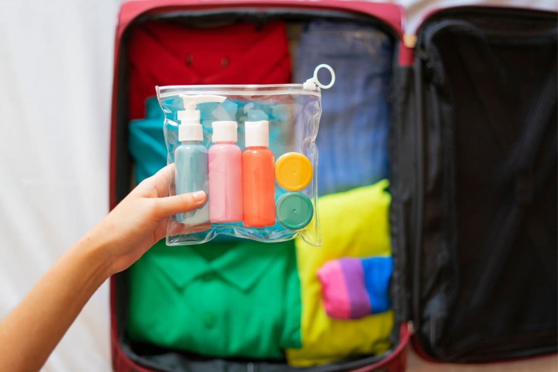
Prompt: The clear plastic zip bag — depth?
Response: 71.0 cm

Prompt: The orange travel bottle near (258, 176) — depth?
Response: 70.2 cm

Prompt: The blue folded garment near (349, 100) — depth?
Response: 98.0 cm

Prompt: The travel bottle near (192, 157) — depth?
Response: 69.8 cm

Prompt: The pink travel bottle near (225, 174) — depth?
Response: 69.8 cm

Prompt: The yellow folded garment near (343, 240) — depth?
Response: 97.3 cm

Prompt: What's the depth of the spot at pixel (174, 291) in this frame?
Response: 96.3 cm

